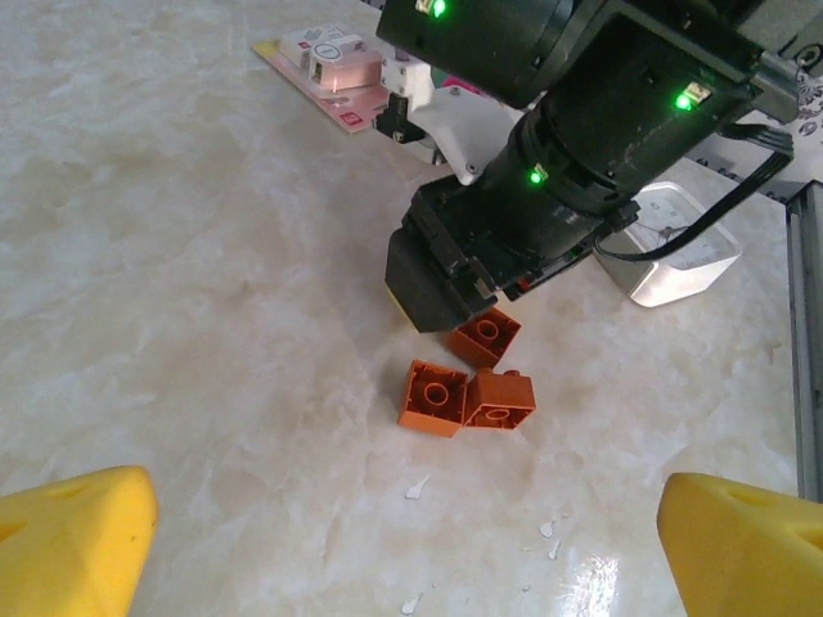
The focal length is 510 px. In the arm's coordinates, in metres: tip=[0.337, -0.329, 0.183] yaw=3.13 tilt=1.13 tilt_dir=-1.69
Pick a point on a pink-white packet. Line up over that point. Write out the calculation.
Pink-white packet: at (337, 71)
Going straight down, the gripper lands at: (321, 613)
Gap right in the image ≈ -0.031 m (measured parallel to the ground, though from here the point appears right of the landing spot)
Gap up in the image ≈ 0.384 m
Image right, in the arm's axes = (cos(yaw), sin(yaw)) = (cos(3.13), sin(3.13)) = (-1.000, 0.012)
Image up, in the arm's axes = (-sin(yaw), cos(yaw)) = (-0.012, -1.000)
Move = gap right · image right + gap up · image up = -0.031 · (-1.000, 0.012) + 0.384 · (-0.012, -1.000) = (0.026, -0.384) m
Goal = tip + move = (0.337, -0.329) + (0.026, -0.384) = (0.363, -0.713) m
Distance to move = √(0.026² + (-0.384)²) = 0.385 m
Lined up before the move (within 0.02 m)? 0.385 ≥ 0.02, so no
